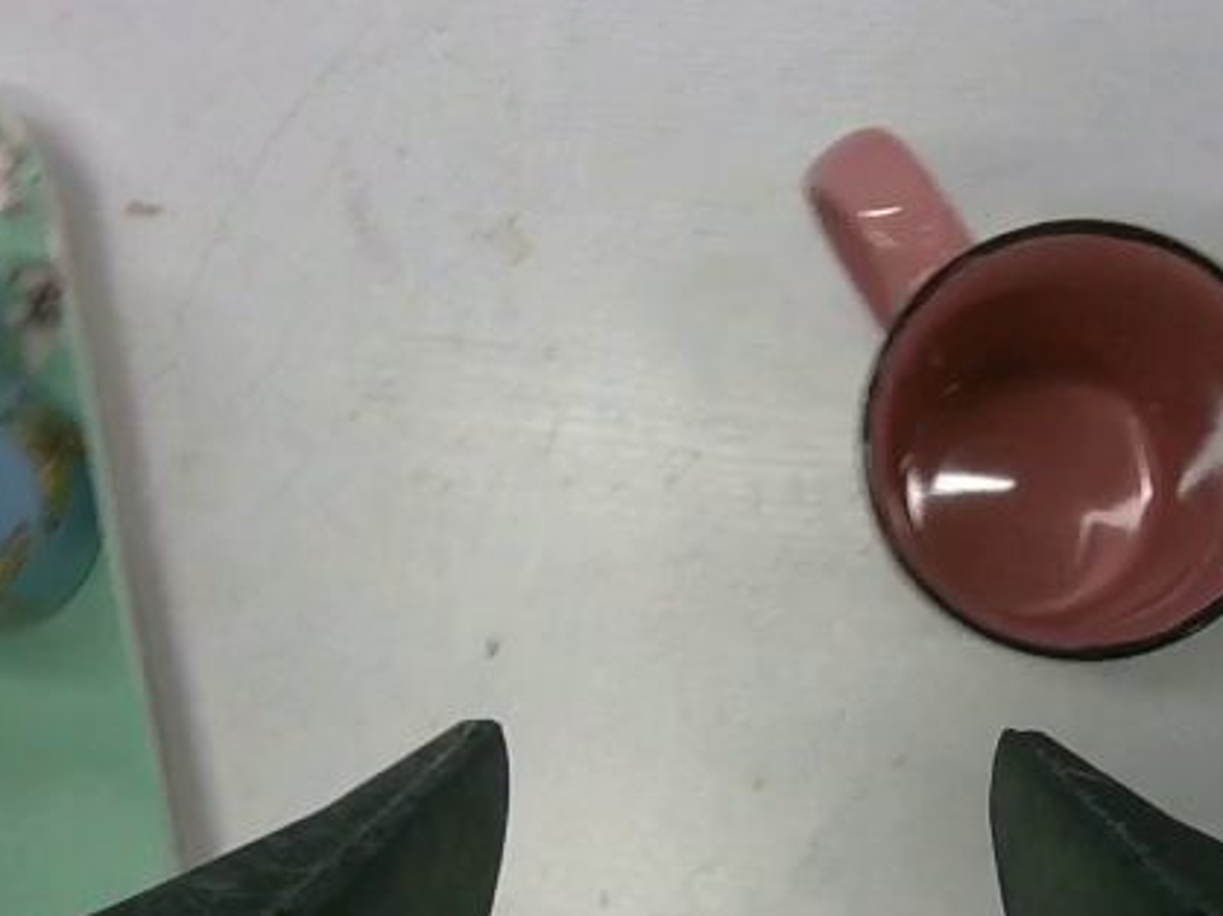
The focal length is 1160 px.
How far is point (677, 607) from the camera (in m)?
0.352
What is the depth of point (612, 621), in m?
0.355
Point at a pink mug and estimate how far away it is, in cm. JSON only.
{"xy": [1084, 396], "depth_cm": 32.6}
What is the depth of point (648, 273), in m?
0.351
